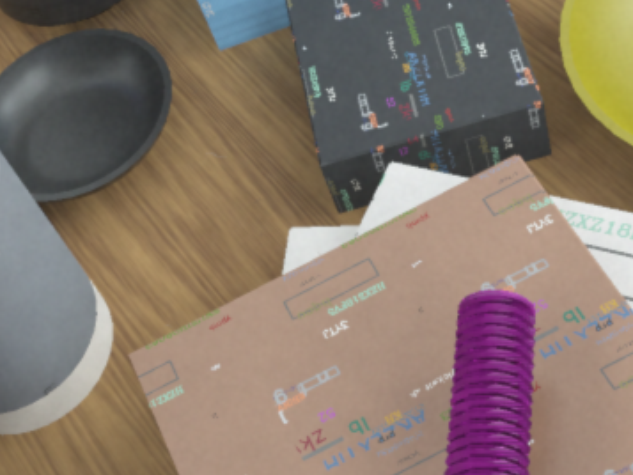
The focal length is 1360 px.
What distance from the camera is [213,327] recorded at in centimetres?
39.4

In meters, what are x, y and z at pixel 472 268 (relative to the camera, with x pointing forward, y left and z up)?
(0.385, -0.044, -0.009)

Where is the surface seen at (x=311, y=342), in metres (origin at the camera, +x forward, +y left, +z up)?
(0.384, 0.001, -0.030)

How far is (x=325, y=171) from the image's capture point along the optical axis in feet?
1.469

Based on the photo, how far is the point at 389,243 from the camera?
0.396 metres

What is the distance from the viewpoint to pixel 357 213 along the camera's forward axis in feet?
1.533

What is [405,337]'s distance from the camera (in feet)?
1.239

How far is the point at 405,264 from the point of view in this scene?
15.38 inches

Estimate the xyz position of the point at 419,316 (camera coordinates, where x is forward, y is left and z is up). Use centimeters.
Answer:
(38.0, -2.8, -2.2)

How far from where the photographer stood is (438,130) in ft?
1.449

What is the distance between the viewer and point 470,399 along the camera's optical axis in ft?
1.073

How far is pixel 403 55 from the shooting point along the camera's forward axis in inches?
18.20
